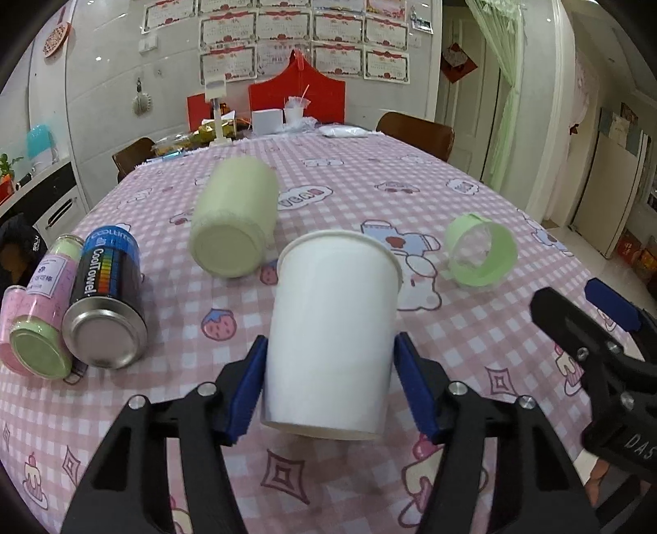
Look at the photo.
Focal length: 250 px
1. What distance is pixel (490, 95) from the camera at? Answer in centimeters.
Roughly 140.0 centimeters from the viewpoint.
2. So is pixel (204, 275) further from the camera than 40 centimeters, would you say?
no
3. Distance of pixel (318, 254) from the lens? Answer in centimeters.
Maybe 11.7 centimeters.
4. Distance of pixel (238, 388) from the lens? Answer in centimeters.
I'd say 7.6 centimeters.
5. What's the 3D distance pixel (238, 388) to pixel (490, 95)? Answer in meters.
~2.449 meters
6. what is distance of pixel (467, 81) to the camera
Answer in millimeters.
About 1458 millimeters.
